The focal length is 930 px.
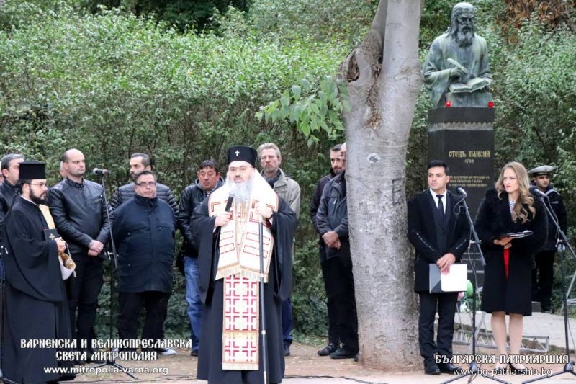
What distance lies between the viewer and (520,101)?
16141mm

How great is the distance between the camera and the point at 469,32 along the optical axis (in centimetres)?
1336

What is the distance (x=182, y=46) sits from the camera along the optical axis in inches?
637

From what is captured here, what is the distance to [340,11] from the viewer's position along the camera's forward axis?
24.8 m

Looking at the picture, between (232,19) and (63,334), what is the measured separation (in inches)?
605

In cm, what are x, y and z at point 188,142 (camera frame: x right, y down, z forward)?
(-133, -66, 1238)

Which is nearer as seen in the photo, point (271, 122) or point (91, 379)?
point (91, 379)

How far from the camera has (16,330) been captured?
28.3 ft

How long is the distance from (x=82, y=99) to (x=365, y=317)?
4.86 m

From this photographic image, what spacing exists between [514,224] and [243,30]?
1491cm

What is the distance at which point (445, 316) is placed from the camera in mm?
9117

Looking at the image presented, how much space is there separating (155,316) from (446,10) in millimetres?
16015

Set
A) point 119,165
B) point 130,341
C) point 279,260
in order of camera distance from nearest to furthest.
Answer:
point 279,260, point 130,341, point 119,165

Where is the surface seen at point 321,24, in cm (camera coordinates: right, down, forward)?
(89, -443, 2470)

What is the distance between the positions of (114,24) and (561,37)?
903cm

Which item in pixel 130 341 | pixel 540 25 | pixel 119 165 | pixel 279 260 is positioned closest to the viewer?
pixel 279 260

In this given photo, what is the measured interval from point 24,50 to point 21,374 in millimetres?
7503

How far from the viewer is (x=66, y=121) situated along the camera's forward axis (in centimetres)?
1196

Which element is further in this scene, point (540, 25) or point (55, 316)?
point (540, 25)

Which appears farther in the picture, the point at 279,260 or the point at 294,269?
the point at 294,269

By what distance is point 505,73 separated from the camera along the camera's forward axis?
17078 mm

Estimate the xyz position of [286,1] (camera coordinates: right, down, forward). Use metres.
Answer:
(-0.03, -5.11, 24.92)

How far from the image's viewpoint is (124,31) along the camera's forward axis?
17.3 meters
